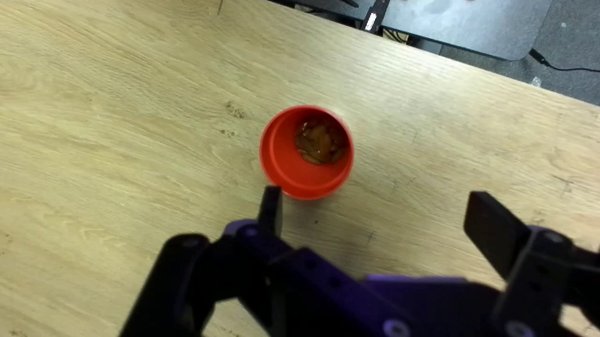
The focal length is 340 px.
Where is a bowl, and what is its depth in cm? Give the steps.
Position in the image: (309, 181)
Opposite edges: (306, 105), (306, 199)
Apparent size = 199 - 105 = 94 px
Actual size ≈ 7.9 cm
Distance from the camera = focal length × actual size / apparent size = 340 × 7.9 / 94 = 28.6 cm
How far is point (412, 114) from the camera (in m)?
0.348
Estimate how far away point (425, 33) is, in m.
0.409
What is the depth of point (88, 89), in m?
0.411
